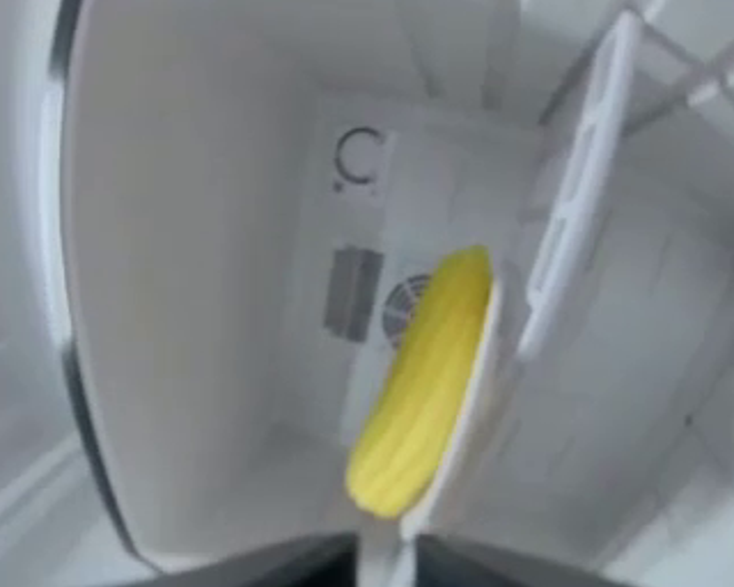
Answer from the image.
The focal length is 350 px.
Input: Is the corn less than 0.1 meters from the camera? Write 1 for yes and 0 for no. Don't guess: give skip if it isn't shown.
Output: 0
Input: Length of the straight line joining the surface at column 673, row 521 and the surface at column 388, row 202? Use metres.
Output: Looks like 0.359 meters.
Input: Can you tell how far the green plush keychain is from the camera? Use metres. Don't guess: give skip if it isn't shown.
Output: skip
